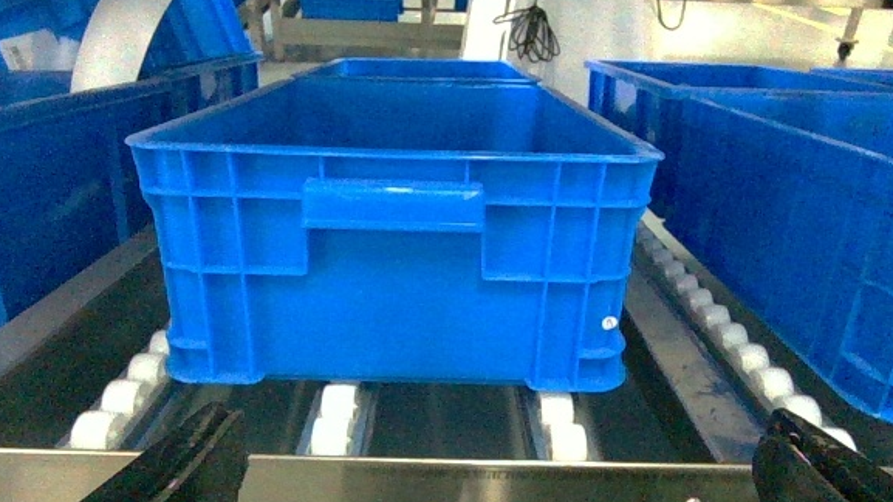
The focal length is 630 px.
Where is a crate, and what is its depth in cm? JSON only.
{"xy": [355, 237], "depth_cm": 38.0}
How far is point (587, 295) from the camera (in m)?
0.395
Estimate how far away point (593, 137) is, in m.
0.504
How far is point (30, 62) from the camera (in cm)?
77.9
